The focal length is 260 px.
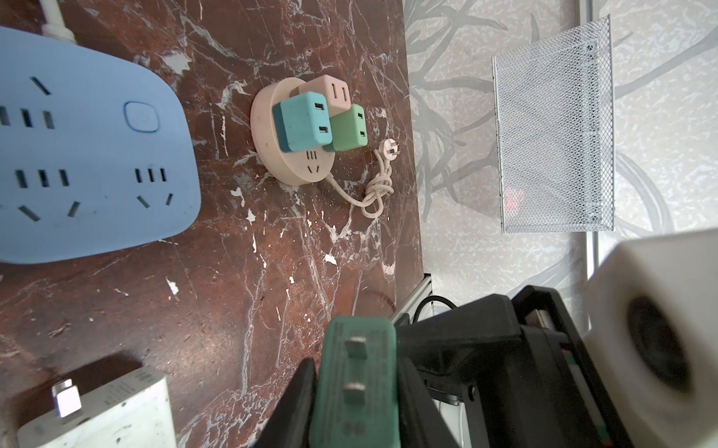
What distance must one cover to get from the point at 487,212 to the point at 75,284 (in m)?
0.71

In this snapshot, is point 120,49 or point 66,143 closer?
point 66,143

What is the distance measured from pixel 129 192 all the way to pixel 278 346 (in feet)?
0.62

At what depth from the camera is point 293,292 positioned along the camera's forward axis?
292 millimetres

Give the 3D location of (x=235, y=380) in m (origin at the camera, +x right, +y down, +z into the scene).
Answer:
(-0.108, 0.128, 0.228)

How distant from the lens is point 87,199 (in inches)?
5.17

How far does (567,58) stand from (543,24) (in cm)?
12.0

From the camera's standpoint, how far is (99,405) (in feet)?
0.45

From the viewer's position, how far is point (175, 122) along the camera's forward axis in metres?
0.17

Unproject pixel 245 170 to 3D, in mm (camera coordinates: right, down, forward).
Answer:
(-107, -47, 246)

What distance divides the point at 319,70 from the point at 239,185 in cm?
20.1

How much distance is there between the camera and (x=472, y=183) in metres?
0.67

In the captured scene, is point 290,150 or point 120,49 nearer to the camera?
point 120,49

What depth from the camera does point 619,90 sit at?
1.703 feet

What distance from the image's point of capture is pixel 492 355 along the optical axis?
0.12m

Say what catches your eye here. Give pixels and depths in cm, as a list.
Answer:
- white square adapter (112, 419): 13.5 cm
- green two-pronged plug (372, 376): 8.1 cm

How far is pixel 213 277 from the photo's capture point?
0.21 metres

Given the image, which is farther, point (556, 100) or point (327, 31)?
point (556, 100)
